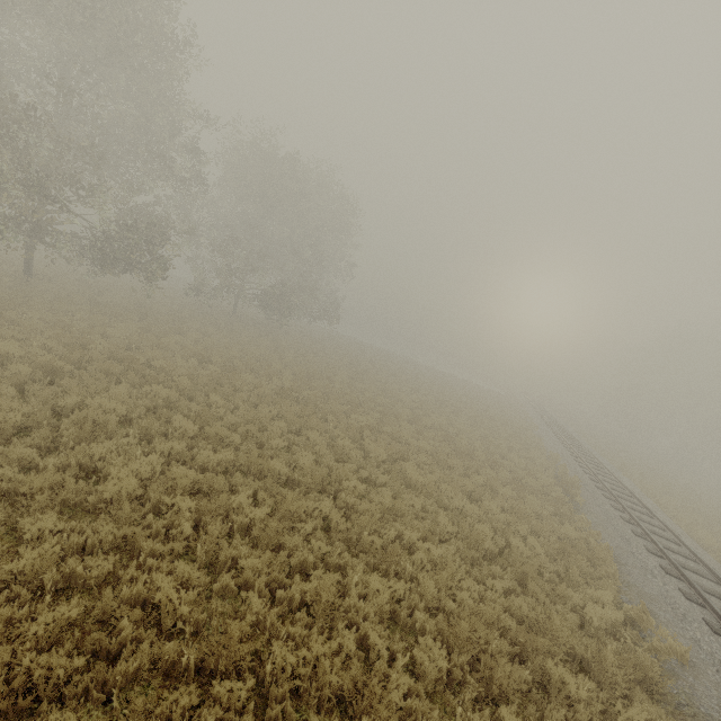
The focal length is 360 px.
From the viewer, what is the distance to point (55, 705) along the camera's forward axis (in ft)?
12.5

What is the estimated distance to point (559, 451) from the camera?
2431cm

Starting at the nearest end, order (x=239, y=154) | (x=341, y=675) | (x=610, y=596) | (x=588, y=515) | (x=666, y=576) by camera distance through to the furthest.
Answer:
(x=341, y=675) → (x=610, y=596) → (x=666, y=576) → (x=588, y=515) → (x=239, y=154)

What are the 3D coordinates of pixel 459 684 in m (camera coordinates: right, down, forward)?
(1.55, 5.10, 5.68)

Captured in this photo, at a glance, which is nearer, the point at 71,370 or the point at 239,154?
the point at 71,370

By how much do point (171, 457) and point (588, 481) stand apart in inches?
763

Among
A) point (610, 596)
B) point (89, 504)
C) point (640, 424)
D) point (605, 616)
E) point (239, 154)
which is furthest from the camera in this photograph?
point (640, 424)

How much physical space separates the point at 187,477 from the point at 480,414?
25.8 meters

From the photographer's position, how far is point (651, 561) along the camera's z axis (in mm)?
11297

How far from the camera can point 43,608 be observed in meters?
4.21

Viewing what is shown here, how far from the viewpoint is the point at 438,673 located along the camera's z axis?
17.6 feet

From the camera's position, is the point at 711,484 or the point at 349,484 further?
the point at 711,484

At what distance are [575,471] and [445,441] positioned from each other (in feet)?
27.2

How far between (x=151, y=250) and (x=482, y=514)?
20.7m

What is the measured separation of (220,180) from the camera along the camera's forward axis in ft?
106

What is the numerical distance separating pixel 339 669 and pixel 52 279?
27643 millimetres

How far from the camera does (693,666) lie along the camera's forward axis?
7.28 m

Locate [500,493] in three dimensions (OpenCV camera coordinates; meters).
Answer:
(5.07, 4.83, 13.04)

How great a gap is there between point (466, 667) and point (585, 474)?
1755 centimetres

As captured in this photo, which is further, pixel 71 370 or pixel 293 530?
pixel 71 370

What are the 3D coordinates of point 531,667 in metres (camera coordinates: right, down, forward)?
(2.79, 5.02, 5.90)
